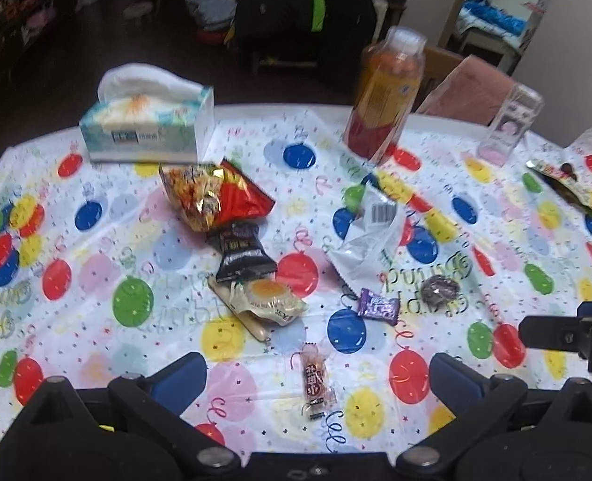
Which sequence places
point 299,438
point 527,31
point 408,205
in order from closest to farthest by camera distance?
point 299,438
point 408,205
point 527,31

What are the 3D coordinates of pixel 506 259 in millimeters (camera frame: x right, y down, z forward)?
(271, 19, 394)

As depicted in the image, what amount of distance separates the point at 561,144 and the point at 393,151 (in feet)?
2.399

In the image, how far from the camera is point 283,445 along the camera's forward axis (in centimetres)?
25.6

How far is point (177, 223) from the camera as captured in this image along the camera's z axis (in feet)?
1.227

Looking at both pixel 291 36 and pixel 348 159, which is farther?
pixel 291 36

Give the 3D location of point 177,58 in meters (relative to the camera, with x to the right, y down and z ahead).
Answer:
(-0.780, -1.191, 1.961)

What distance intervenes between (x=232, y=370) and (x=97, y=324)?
144mm

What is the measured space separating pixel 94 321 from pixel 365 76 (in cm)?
39.9

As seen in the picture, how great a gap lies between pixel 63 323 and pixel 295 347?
0.238 metres

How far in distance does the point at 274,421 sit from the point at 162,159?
330 mm

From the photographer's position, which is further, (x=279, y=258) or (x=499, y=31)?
(x=499, y=31)

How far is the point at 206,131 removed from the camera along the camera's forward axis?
428 mm

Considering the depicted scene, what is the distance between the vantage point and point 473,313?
0.346m

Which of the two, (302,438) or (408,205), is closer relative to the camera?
(302,438)

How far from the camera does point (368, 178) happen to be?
430 mm

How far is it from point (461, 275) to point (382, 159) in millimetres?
185

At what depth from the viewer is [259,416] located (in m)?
0.268

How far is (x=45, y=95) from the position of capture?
5.646 ft

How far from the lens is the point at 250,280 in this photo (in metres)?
0.312

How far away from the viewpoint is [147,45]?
82.82 inches

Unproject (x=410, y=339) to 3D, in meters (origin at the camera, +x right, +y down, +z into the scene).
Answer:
(0.113, 0.097, 0.322)

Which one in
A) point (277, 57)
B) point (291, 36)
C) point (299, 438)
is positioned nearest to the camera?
point (299, 438)
